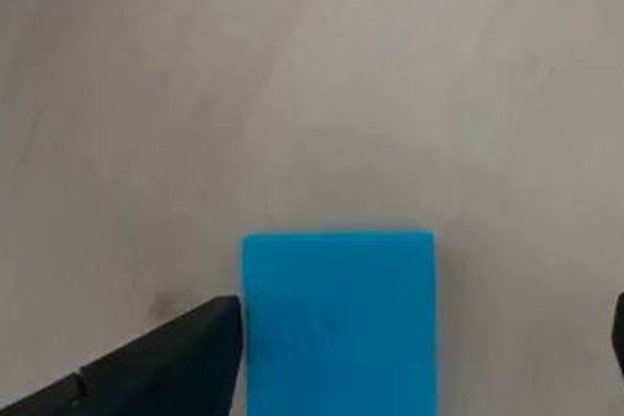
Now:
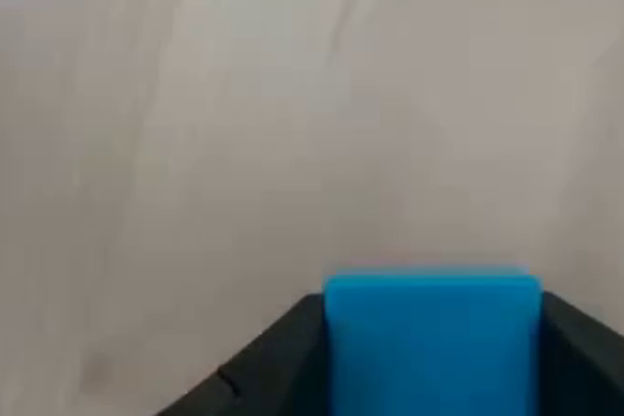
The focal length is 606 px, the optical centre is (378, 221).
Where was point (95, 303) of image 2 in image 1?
[171, 219]
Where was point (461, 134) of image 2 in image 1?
[603, 118]
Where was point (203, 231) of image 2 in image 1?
[304, 165]
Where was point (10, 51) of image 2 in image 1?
out of view
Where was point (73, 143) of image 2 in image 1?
[183, 40]
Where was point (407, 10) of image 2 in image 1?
out of view
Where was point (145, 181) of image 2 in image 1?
[253, 97]
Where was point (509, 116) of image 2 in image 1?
out of view
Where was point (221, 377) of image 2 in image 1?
on the gripper
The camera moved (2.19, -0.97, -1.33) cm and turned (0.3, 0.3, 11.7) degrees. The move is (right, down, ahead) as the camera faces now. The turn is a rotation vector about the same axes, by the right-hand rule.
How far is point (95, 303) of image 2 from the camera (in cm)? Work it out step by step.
Match in image 1: (171, 219)
Lens distortion: small
Corrected for the turn = (171, 219) rotated by (-0.3, -0.3, -11.7) degrees = (172, 265)
Disparity in x = 172 - 95 = 77 px
Pixels from centre = 172 - 378 = -206 px
Depth = (focal length * move right - pixels from centre * move ahead) / disparity = (606 * 2.19 - (-206) * (-1.33)) / 77 = (1327.14 - 273.98) / 77 = 1053.16 / 77 = 13.7 cm
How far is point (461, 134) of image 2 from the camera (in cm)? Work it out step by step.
Match in image 1: (603, 118)
Lens distortion: small
Corrected for the turn = (603, 118) rotated by (-0.3, -0.3, -11.7) degrees = (574, 78)
Disparity in x = 574 - 461 = 113 px
Pixels from centre = 574 - 378 = 196 px
Depth = (focal length * move right - pixels from centre * move ahead) / disparity = (606 * 2.19 - 196 * (-1.33)) / 113 = (1327.14 - (-260.68)) / 113 = 1587.82 / 113 = 14.1 cm
